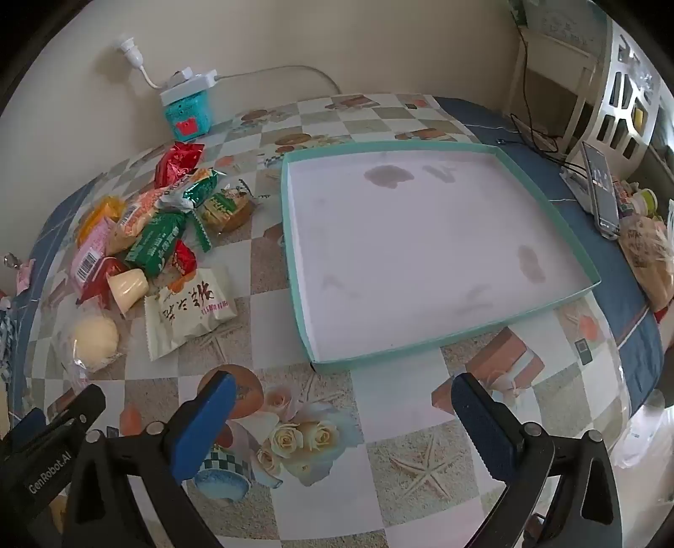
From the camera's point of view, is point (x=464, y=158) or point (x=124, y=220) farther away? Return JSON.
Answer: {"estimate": "point (x=464, y=158)"}
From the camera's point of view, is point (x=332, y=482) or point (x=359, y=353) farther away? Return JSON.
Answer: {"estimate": "point (x=359, y=353)"}
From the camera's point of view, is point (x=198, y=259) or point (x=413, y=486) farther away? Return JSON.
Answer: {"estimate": "point (x=198, y=259)"}
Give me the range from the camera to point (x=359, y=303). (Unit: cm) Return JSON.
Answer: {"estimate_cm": 19.0}
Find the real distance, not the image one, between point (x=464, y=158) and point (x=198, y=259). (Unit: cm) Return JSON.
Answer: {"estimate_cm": 34.1}
